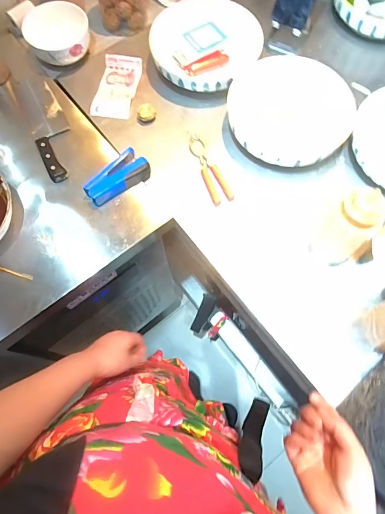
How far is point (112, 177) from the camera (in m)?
0.656
